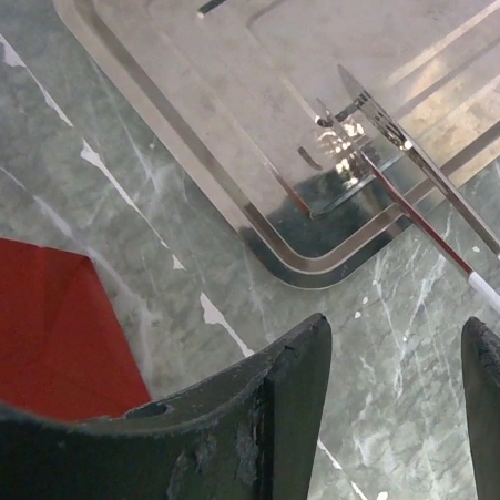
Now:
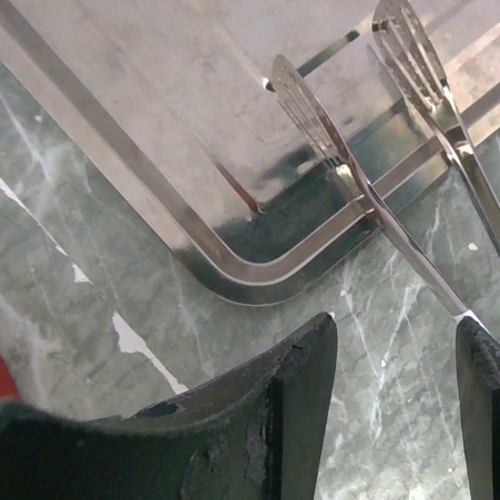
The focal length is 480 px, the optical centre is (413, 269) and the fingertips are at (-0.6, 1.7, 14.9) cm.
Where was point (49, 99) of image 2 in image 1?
[162, 130]
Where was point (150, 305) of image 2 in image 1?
[228, 288]
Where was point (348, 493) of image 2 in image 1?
[375, 440]
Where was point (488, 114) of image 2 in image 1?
[489, 146]
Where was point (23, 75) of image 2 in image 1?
[145, 114]
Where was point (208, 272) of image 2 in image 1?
[273, 261]
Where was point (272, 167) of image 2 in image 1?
[322, 185]
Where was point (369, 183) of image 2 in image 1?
[399, 195]
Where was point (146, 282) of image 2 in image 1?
[226, 270]
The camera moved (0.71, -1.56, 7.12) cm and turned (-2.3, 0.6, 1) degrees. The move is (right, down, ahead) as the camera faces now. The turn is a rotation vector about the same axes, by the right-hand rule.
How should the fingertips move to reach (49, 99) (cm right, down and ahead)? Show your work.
Match in image 1: (162, 130)
Lens distortion: small
With the camera's turn undone = (162, 130) rotated by (2.3, -0.6, -1) degrees = (150, 113)
Parallax in x = 150 - 49 = 101 px
Pixels from centre = 150 - 413 = -263 px
Depth = (focal length × move right - pixels from centre × move ahead) / parallax = (480 × 0.71 - (-263) × 7.12) / 101 = (340.8 - (-1872.56)) / 101 = 2213.36 / 101 = 21.9 cm
Right of the camera ≈ -16.9 cm
Down from the camera ≈ -7.9 cm
Offset = (right, down, depth) - fingertips = (-16.9, -7.9, 21.9) - (-0.6, 1.7, 14.9) = (-16.3, -9.6, 7.0) cm
Between the fingers? no
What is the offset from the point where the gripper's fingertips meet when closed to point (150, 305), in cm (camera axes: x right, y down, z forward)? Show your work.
Match in image 1: (228, 288)
Lens distortion: small
With the camera's turn undone = (228, 288) rotated by (2.3, -0.6, -1) degrees = (223, 272)
Parallax in x = 223 - 150 = 73 px
Pixels from centre = 223 - 413 = -190 px
Depth = (focal length × move right - pixels from centre × move ahead) / parallax = (480 × 0.71 - (-190) × 7.12) / 73 = (340.8 - (-1352.8)) / 73 = 1693.6 / 73 = 23.2 cm
Right of the camera = (x - centre x) × depth / focal length = (150 - 413) × 23.2 / 480 = -12.7 cm
Down from the camera = (y - centre y) × depth / focal length = (305 - 269) × 23.2 / 480 = 1.7 cm
Offset = (right, down, depth) - fingertips = (-12.7, 1.7, 23.2) - (-0.6, 1.7, 14.9) = (-12.1, 0.0, 8.3) cm
Between the fingers? no
